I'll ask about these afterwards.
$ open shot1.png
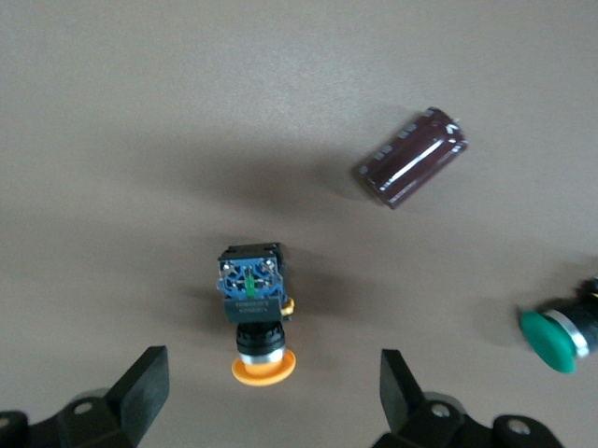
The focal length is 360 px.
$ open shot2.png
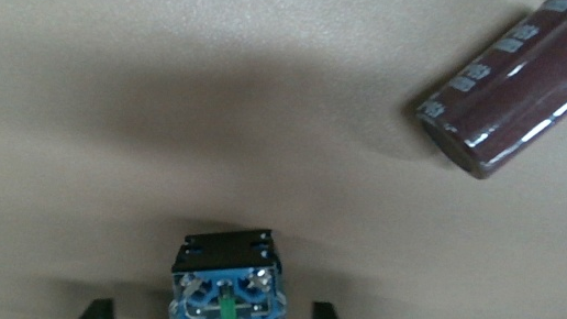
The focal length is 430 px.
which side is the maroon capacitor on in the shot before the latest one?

Right.

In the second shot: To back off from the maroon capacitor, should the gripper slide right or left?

Left.

